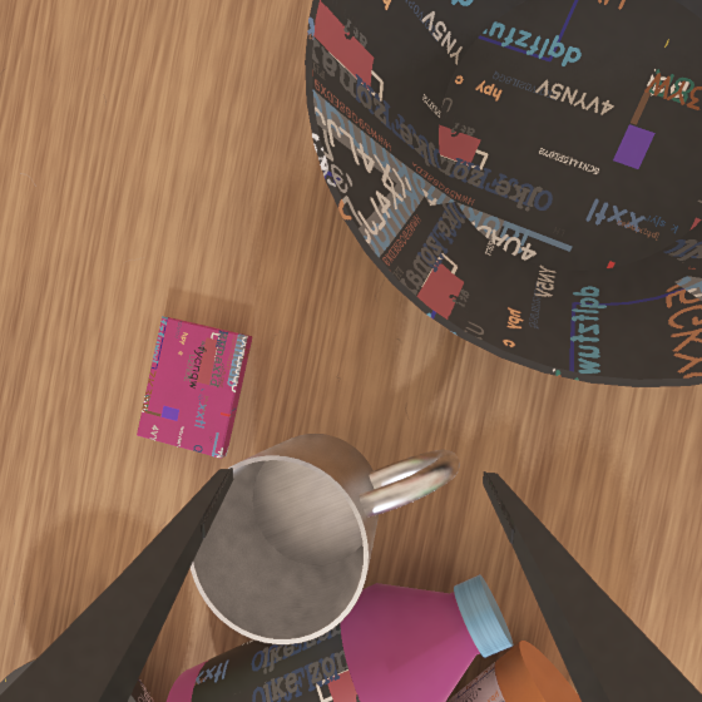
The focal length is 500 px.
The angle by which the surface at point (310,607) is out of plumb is 2°.
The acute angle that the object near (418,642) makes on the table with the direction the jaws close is 28°.
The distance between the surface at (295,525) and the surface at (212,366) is 94 mm.
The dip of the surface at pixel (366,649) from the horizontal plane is 36°.
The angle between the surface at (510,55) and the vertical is 90°.
